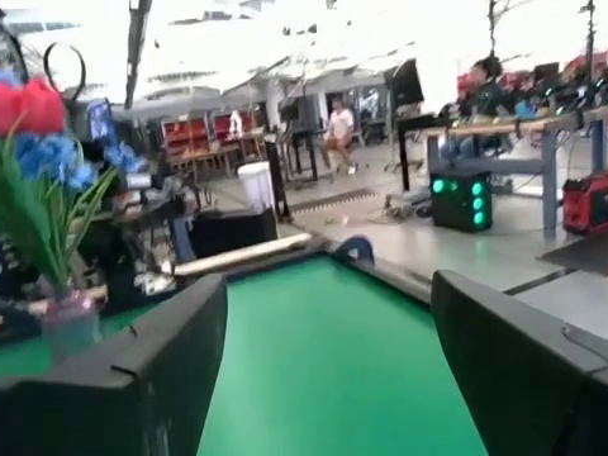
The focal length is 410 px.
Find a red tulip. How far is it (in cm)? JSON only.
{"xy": [42, 109], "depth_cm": 45.8}
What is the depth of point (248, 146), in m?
5.265
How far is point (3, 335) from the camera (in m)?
0.632
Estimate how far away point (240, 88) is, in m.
5.115
